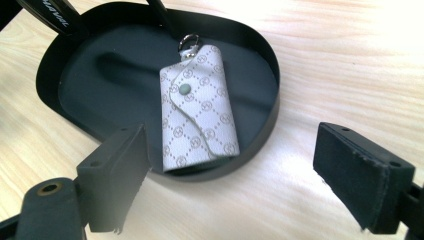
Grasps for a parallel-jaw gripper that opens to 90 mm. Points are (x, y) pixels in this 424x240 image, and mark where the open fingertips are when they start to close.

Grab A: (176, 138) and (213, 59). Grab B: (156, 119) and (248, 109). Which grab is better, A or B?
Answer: B

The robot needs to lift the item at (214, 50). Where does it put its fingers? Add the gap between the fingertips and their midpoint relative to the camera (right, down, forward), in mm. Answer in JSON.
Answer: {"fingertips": [[156, 150], [242, 95]], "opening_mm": 90, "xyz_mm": [-11, 3, 192]}

